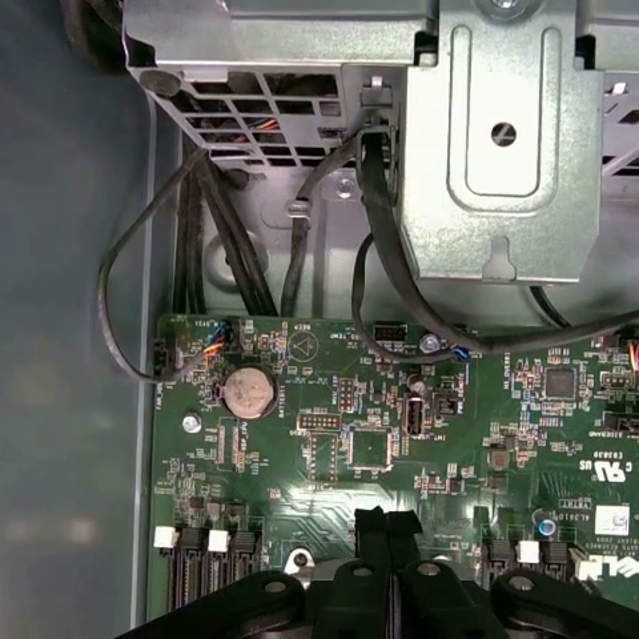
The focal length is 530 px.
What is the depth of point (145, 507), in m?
0.211
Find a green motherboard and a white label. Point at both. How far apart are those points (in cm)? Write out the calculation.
Green motherboard: pixel (554, 449), depth ≈ 20.7 cm
White label: pixel (610, 518), depth ≈ 20.5 cm
Difference in the image plane ≈ 3.5 cm
Depth difference = 20.7 - 20.5 = 0.2 cm
Total distance = √(difference in the image plane² + depth difference²) = √(3.5² + 0.2²) = 3.5 cm
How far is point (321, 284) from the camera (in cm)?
22.6
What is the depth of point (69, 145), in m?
0.154
